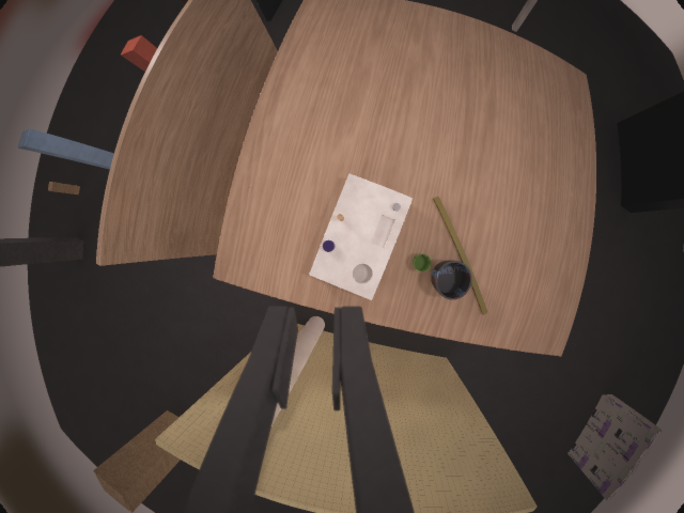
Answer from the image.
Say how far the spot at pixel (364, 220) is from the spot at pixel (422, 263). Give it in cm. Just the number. 14.3
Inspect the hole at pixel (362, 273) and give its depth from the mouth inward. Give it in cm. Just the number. 1.7
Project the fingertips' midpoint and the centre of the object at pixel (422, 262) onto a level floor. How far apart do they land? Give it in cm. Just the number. 12.7
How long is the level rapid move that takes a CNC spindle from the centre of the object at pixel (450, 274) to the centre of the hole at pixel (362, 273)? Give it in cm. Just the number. 17.0
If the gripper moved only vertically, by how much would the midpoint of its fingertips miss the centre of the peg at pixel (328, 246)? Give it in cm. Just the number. 5.4
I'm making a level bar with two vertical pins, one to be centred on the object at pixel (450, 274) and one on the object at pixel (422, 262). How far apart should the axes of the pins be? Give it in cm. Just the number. 6.4
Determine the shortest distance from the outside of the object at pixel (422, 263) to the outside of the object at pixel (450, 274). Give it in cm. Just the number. 1.2
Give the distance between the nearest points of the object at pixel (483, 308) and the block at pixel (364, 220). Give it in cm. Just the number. 4.9
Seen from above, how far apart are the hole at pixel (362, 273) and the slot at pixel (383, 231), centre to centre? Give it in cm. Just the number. 8.4
